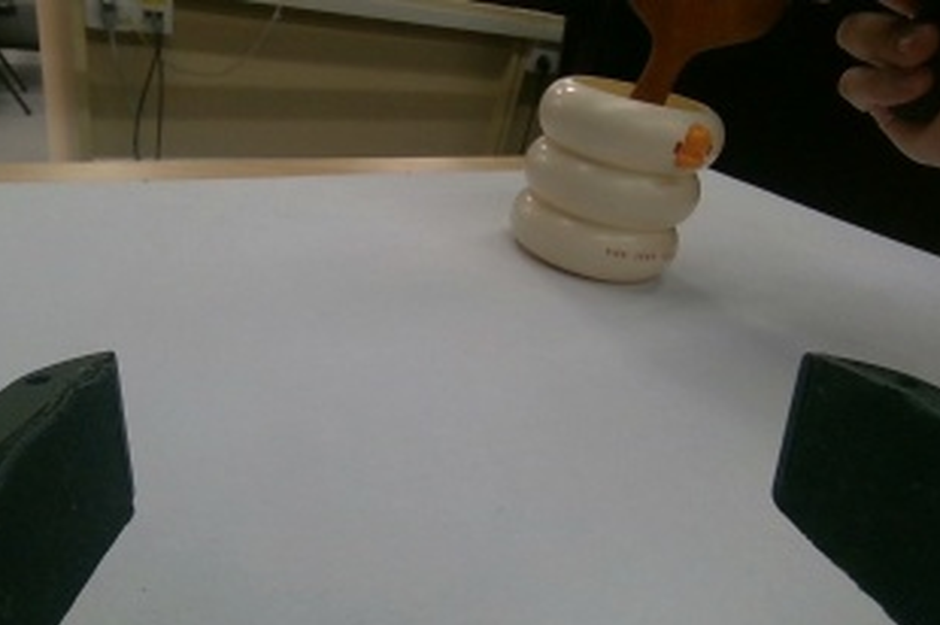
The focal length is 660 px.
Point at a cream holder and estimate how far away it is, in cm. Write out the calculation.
Location: (620, 153)
Edge pixels: (590, 274), (638, 101)
Apparent size = √((638 − 590)² + (274 − 101)²) = 180 px
Actual size ≈ 9.3 cm
Distance = focal length × actual size ÷ apparent size = 660 × 9.3 ÷ 180 = 34.1 cm
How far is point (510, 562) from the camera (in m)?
0.195
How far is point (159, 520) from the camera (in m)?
0.185
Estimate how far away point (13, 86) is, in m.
2.912
